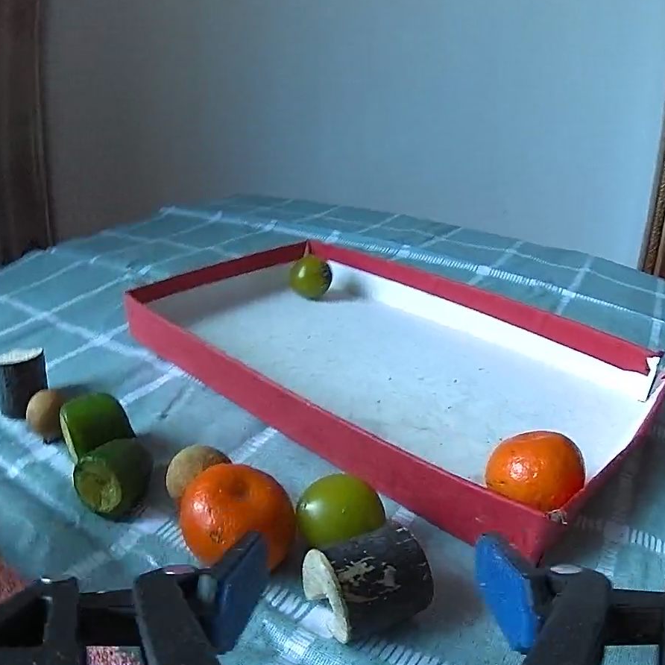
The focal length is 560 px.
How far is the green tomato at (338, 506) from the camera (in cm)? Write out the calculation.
Physical span: about 3.2 cm
Edge pixels: (297, 521), (377, 494)
Apparent span = sqrt((377 - 297)^2 + (521 - 494)^2) = 84 px
Distance from the camera = focal length * physical span / apparent span = 560 * 3.2 / 84 = 21.3 cm
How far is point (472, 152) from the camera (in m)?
0.854
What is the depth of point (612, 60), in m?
0.703
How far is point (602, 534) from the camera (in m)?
0.240
